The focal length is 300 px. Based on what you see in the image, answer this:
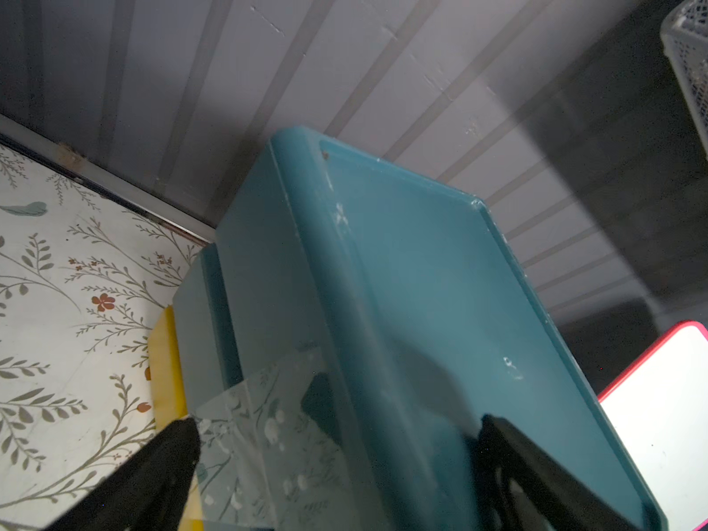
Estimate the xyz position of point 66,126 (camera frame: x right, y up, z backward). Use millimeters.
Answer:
(-267, 120, -257)

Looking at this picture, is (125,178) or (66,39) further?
(125,178)

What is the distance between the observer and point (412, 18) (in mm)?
209

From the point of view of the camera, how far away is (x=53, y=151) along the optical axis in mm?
259

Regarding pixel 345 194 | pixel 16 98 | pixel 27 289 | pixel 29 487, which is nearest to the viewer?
pixel 345 194

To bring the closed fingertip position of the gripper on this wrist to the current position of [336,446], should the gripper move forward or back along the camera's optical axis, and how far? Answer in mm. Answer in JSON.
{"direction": "back", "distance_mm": 17}

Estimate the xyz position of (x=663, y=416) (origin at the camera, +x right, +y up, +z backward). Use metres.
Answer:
(0.393, -0.181, -0.407)

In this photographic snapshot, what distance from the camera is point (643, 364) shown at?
380 millimetres

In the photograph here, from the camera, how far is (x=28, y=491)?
0.159m

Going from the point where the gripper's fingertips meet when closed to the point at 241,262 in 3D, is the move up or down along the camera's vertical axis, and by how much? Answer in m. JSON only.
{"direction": "up", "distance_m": 0.051}

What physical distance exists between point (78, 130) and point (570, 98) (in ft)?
1.406

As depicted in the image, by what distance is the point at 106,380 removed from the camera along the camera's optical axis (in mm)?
204

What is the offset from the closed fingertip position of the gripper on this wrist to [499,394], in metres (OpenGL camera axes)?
(0.060, 0.005, -0.021)

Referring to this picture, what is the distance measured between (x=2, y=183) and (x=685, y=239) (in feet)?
2.117

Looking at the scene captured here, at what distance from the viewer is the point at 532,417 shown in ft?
0.416

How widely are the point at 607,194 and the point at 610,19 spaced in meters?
0.155

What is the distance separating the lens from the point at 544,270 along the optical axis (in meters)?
0.392

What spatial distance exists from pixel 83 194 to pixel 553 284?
0.533 metres

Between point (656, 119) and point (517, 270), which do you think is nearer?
point (517, 270)

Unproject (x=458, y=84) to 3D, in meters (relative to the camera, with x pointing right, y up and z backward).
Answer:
(0.081, 0.133, -0.239)

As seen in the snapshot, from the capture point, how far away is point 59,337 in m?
0.196

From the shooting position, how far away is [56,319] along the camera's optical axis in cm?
19.9

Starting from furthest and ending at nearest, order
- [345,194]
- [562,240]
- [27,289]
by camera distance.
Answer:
[562,240]
[27,289]
[345,194]

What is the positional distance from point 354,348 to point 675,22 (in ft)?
0.806

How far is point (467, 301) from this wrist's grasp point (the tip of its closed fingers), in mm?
77

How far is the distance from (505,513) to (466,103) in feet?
0.836

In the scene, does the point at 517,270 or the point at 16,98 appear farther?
the point at 16,98
